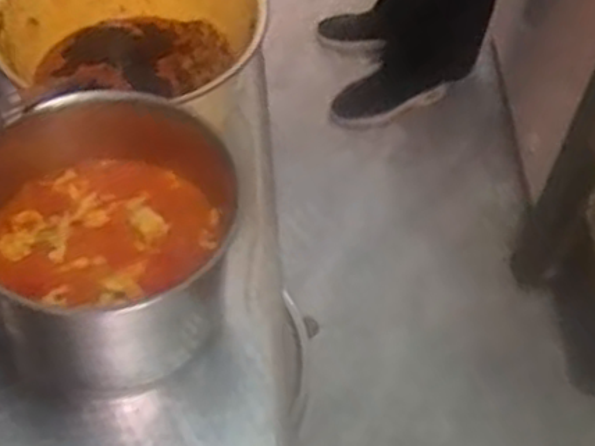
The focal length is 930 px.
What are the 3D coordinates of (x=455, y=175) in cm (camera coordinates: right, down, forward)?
(26.6, -7.9, 164.9)

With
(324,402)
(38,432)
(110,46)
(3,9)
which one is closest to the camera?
(38,432)

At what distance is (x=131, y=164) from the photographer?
2.046 ft

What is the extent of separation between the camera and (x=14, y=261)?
1.889ft

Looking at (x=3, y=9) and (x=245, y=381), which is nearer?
(x=245, y=381)

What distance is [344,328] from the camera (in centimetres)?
148.3

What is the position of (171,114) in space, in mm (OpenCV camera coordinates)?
(-82, -70, 607)

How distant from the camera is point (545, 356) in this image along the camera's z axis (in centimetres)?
146.8

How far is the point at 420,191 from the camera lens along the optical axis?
1627mm

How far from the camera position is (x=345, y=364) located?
1.443 metres

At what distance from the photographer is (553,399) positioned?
4.662ft

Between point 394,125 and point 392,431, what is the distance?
565 millimetres

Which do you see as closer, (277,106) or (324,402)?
(324,402)

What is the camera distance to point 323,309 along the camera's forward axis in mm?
1498

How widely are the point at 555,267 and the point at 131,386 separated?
3.575 feet

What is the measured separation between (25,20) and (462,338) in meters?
0.962

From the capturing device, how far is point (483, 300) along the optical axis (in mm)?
1516

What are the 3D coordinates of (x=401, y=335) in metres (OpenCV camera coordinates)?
(0.160, 0.177, 1.480)

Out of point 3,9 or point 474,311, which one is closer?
point 3,9

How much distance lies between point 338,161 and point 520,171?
0.306m

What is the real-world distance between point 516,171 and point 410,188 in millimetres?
182

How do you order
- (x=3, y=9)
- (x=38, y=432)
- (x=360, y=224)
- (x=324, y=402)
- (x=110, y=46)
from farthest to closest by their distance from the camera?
(x=360, y=224) → (x=324, y=402) → (x=110, y=46) → (x=3, y=9) → (x=38, y=432)

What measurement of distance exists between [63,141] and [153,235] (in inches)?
3.43
